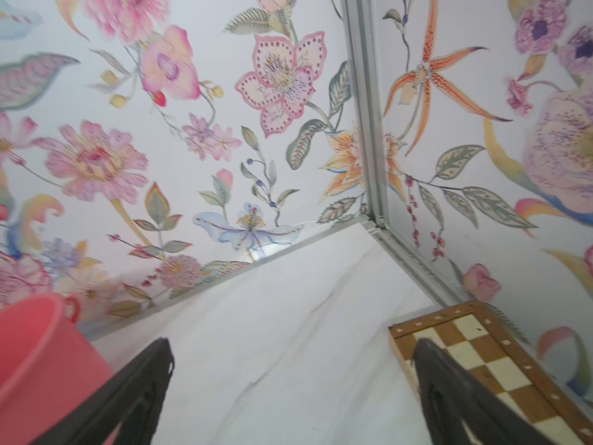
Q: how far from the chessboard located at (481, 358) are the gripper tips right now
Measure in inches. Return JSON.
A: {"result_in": 11.4}
